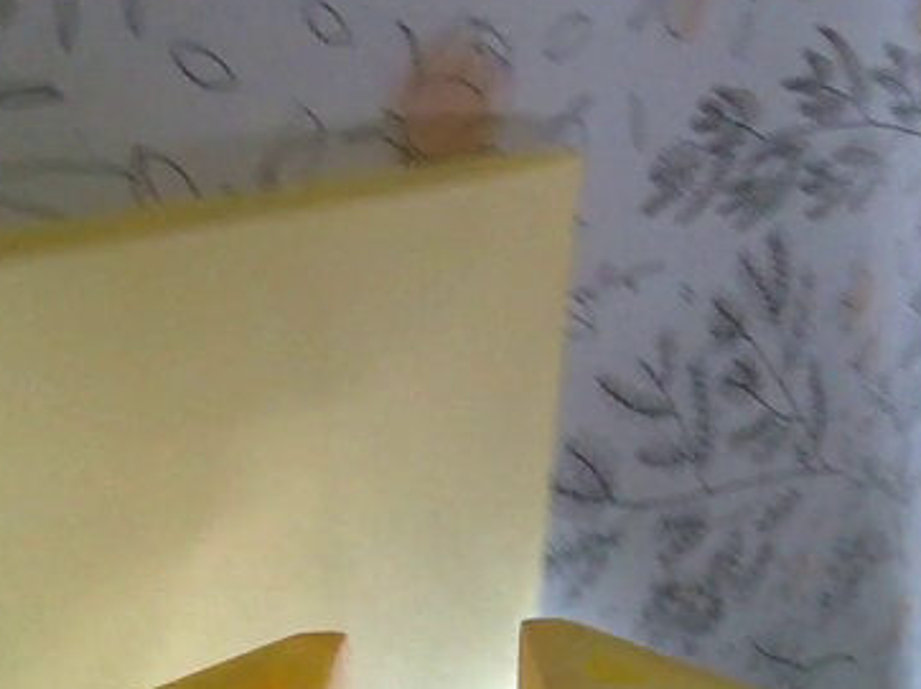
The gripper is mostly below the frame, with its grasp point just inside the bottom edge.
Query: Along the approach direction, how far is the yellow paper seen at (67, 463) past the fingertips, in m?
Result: Still 0.010 meters.
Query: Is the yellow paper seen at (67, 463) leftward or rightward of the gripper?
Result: Left, as far as I can tell.
